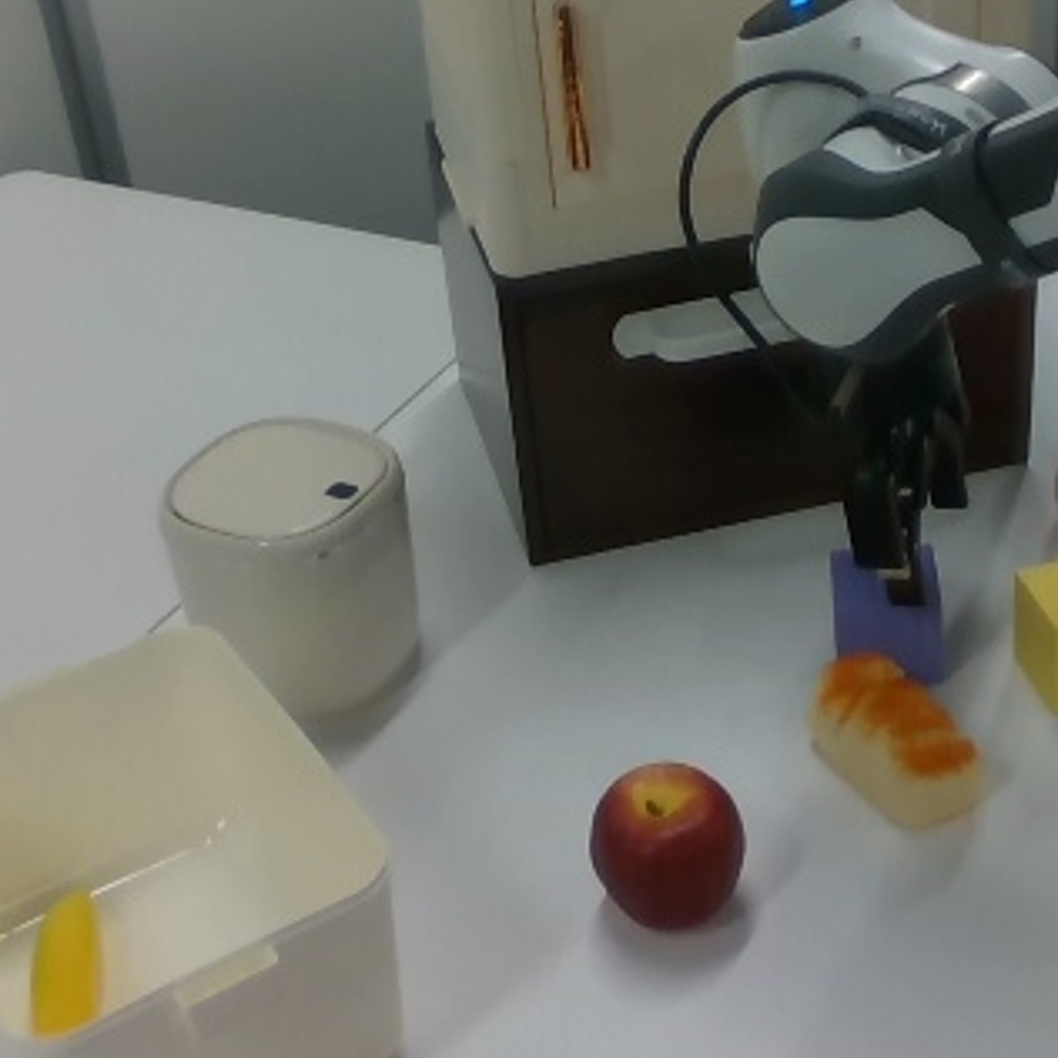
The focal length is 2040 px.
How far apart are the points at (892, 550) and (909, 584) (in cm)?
4.1
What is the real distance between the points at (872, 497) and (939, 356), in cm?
8.2
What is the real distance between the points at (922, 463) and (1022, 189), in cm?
31.3
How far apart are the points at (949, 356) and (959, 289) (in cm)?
22.3
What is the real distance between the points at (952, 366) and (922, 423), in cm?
4.7
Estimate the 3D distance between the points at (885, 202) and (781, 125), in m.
0.143
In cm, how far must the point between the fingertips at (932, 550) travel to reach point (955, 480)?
4.7
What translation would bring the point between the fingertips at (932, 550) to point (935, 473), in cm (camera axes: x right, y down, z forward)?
0.6, -4.4, 2.2
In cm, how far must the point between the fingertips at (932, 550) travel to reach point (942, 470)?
5.0
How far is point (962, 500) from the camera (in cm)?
120.2
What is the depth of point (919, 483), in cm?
110.8
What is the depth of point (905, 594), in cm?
112.7
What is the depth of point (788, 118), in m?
0.992
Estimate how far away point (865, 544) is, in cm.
110.0
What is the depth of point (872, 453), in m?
1.099
